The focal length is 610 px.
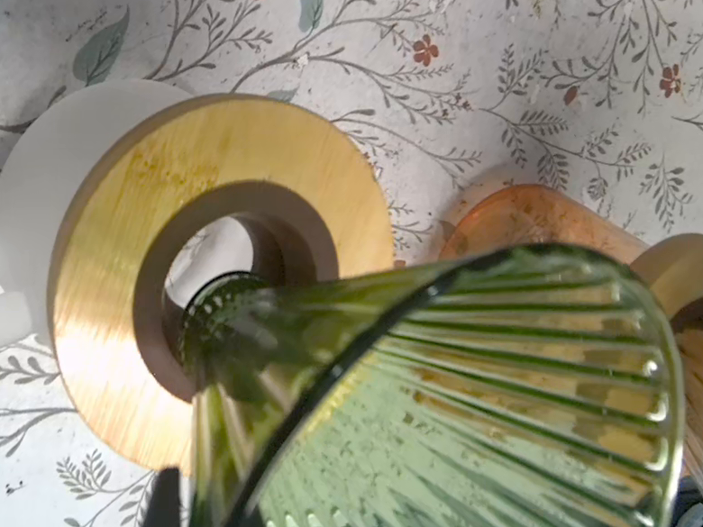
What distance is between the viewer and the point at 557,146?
1.201 feet

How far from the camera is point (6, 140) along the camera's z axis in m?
0.20

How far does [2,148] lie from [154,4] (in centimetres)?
7.8

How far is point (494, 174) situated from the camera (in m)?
0.35

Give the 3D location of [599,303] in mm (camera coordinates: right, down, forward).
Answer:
(41, 5, 124)

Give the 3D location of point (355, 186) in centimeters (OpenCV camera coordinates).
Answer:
(0.0, -2.0, 17.0)

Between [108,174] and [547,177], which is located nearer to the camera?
[108,174]

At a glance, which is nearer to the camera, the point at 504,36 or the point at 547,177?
the point at 504,36

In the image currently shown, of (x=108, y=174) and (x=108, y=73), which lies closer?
(x=108, y=174)

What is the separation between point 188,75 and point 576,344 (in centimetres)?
16.9

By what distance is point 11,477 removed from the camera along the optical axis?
245mm

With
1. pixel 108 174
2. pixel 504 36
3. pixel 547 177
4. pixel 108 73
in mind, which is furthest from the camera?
pixel 547 177

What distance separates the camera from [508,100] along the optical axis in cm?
33.6

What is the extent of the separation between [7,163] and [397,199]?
18.7cm

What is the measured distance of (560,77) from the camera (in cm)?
35.1

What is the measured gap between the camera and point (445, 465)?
14.7 centimetres

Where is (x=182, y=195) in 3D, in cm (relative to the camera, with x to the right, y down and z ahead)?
(-4.1, -1.5, 14.2)

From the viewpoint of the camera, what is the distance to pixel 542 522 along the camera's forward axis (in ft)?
0.47

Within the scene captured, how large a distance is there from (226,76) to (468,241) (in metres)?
0.16

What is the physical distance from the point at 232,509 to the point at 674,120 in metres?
0.41

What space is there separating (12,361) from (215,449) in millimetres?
177

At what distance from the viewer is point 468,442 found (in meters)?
0.14

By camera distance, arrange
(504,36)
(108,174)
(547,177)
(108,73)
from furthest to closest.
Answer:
(547,177) → (504,36) → (108,73) → (108,174)
